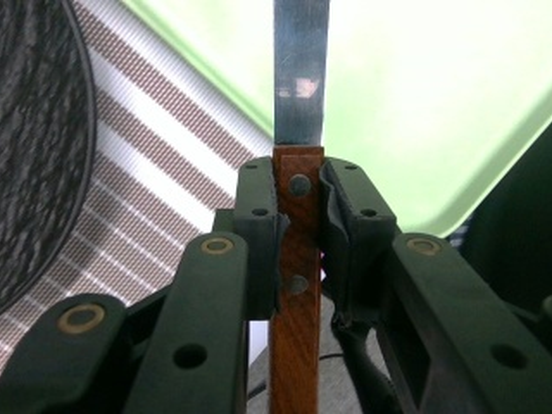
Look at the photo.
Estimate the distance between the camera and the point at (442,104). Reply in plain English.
194 mm, roughly.
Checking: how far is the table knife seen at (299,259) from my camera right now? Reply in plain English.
Roughly 101 mm from the viewpoint.
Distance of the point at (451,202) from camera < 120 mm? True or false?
false
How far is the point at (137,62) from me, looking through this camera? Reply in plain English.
Approximately 169 mm.
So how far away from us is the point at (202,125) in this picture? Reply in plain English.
Estimated at 178 mm.
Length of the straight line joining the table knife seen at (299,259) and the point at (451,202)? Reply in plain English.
Estimated: 134 mm.
